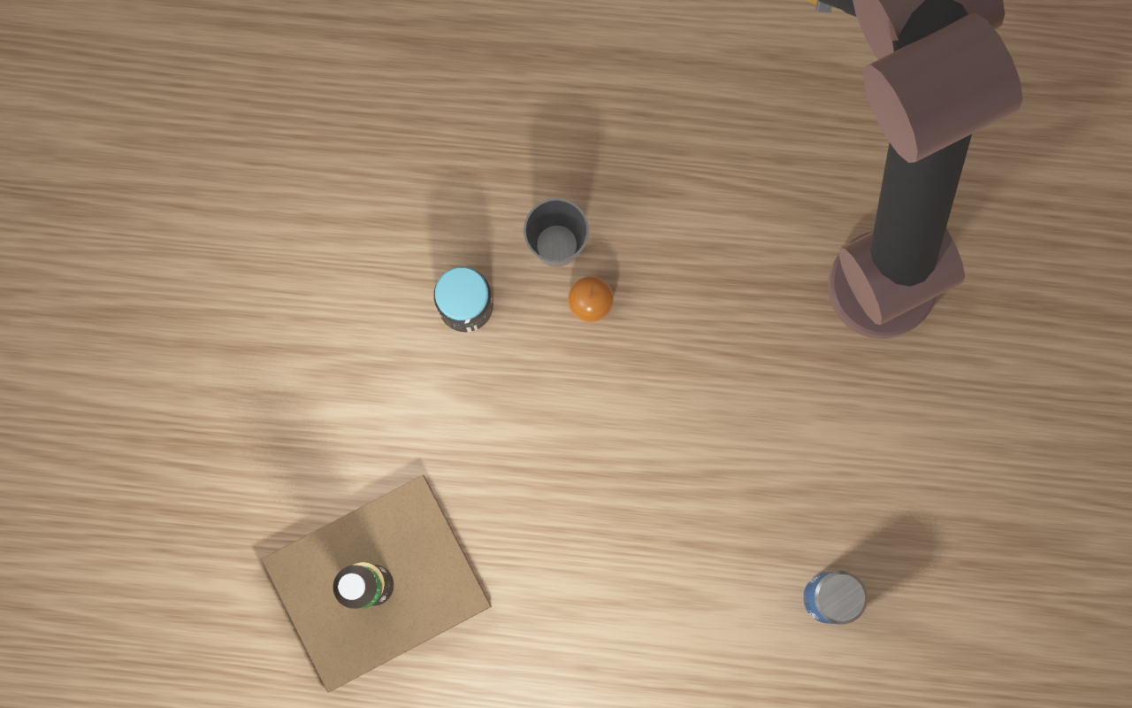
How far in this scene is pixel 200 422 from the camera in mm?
2438

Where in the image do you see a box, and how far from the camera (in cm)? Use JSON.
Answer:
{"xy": [416, 569], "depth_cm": 237.9}

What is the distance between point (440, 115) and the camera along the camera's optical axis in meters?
2.493

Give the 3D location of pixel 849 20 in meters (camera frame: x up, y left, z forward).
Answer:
(0.455, -0.388, 2.510)

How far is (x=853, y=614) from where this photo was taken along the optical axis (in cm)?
228.1

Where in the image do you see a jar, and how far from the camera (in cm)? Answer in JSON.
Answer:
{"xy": [463, 299], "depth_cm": 235.5}

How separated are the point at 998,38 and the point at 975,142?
71.6 cm

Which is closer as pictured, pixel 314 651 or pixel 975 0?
pixel 975 0

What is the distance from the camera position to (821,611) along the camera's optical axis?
7.491 ft

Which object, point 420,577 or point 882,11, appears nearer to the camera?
point 882,11

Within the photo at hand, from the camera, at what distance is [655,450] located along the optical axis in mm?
2431

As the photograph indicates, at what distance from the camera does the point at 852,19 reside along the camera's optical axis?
8.235ft

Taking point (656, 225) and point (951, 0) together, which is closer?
point (951, 0)

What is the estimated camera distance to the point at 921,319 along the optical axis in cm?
242.0

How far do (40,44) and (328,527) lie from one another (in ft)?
2.548

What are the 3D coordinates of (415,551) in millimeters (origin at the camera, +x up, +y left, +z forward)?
(-257, 196, 2382)

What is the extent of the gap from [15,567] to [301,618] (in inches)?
15.30

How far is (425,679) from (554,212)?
0.633m

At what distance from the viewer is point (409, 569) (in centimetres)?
237.9
